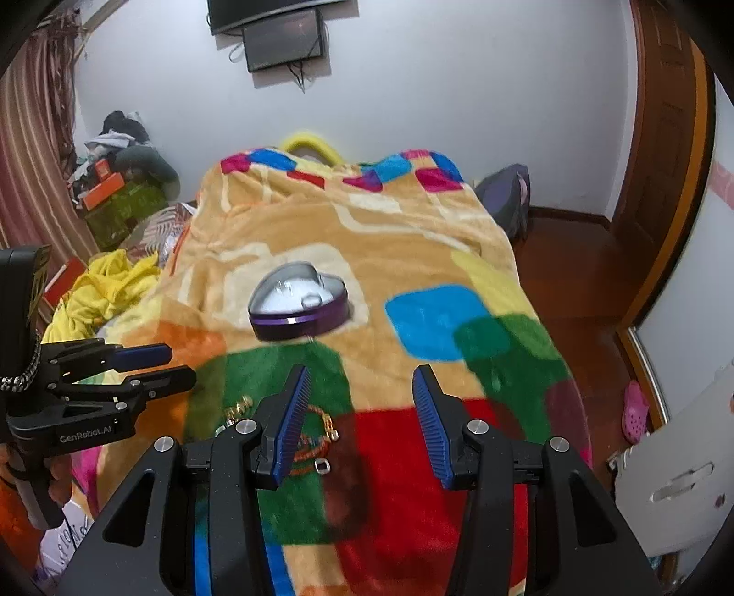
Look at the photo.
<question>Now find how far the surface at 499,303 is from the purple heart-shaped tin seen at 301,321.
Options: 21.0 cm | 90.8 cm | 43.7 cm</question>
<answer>21.0 cm</answer>
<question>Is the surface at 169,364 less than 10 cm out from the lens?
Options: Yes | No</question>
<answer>No</answer>
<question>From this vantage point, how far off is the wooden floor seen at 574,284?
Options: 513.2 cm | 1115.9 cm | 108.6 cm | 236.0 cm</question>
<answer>108.6 cm</answer>
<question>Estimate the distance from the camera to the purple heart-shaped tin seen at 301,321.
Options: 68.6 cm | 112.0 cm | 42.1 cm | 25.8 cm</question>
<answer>25.8 cm</answer>
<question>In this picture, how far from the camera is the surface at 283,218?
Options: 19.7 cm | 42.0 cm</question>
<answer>42.0 cm</answer>
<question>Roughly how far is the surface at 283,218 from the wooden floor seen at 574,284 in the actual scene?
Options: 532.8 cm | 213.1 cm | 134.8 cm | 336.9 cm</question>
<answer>134.8 cm</answer>
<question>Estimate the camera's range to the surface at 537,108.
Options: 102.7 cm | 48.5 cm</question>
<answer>102.7 cm</answer>
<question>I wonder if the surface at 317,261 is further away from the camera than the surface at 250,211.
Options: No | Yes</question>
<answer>No</answer>
